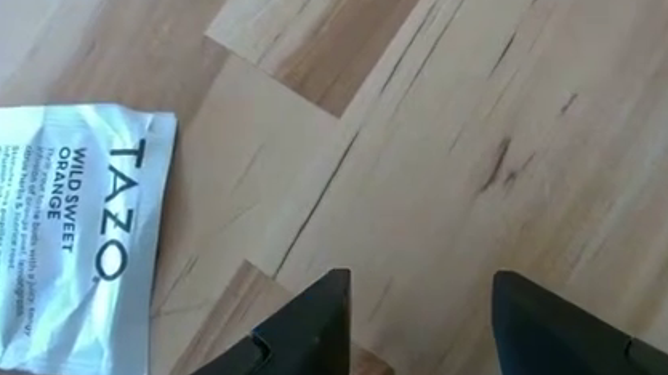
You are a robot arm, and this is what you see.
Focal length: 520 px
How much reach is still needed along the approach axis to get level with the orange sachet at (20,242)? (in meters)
0.020 meters

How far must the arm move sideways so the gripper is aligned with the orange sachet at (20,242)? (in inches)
3.9 inches left

